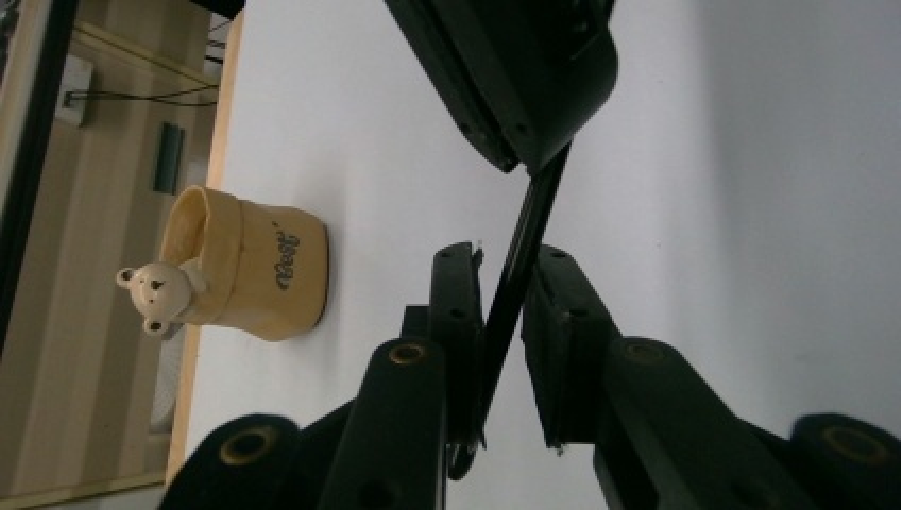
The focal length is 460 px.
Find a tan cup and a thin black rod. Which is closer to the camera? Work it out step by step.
Tan cup: at (249, 273), depth ≈ 24.8 cm
Thin black rod: at (528, 228), depth ≈ 8.1 cm
Compare the depths: 8.1 < 24.8
Closer: thin black rod
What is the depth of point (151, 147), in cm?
131.8
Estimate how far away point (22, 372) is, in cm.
106.5
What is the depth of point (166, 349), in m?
1.72
